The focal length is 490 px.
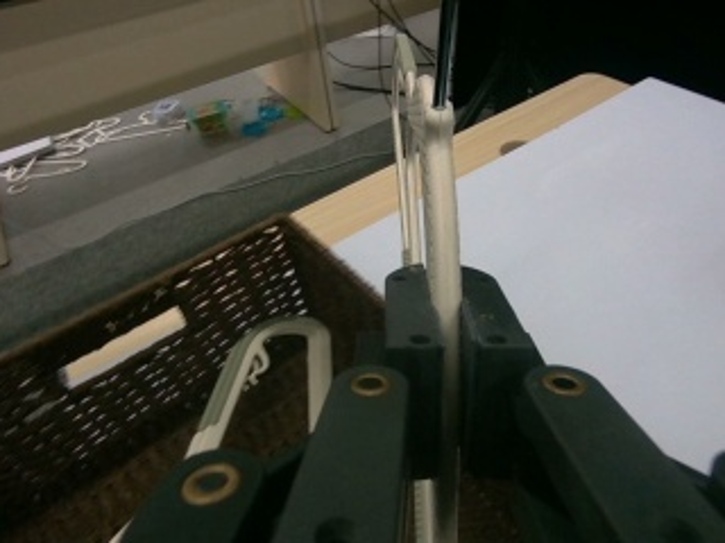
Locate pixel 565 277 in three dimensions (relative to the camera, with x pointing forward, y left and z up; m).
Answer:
(0.433, -0.184, -0.005)

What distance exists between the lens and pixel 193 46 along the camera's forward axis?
146.4 centimetres

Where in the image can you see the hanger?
(438,179)

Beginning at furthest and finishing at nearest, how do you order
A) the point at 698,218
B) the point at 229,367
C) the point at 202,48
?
1. the point at 202,48
2. the point at 698,218
3. the point at 229,367

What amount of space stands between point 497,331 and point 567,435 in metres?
0.024

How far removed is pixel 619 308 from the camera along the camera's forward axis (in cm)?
40.3

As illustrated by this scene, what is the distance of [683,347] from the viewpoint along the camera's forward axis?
1.216 ft

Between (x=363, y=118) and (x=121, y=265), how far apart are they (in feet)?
3.368

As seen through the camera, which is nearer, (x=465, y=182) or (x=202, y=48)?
(x=465, y=182)

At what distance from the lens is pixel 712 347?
1.206ft

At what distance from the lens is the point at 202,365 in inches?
15.05

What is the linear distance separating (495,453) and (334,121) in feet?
6.223

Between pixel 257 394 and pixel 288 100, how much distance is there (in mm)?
1875

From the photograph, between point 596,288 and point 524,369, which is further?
point 596,288

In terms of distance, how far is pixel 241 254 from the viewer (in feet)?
1.143

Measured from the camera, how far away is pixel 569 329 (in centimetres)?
39.5

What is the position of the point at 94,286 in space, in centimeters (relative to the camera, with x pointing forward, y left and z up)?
(147.1, 77.2, -4.3)

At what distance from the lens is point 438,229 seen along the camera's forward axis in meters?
0.091
